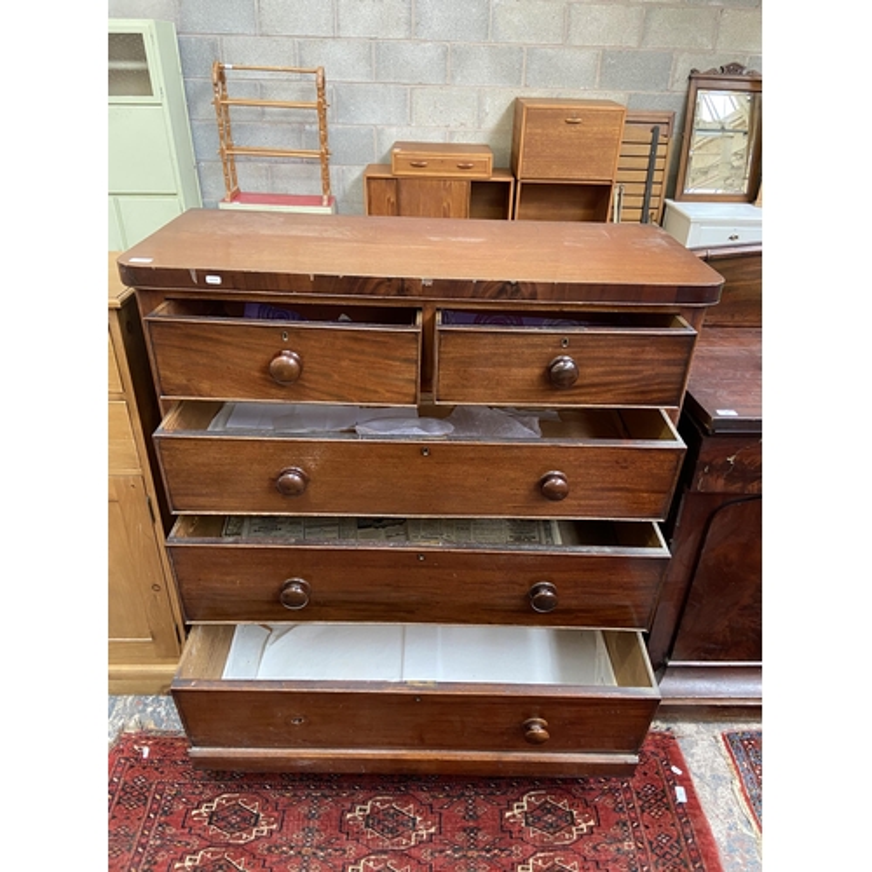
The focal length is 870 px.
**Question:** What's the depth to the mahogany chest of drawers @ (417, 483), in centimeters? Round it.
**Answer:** ~181 centimeters

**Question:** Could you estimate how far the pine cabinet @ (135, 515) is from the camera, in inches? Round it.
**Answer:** ~82 inches

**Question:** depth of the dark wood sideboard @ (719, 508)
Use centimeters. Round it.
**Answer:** ~203 centimeters

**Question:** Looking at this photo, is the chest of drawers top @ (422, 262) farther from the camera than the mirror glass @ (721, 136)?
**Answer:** no

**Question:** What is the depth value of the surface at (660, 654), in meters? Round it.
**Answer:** ~2.26 meters

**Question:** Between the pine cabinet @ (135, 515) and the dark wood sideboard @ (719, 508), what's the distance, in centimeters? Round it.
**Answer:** ~139 centimeters

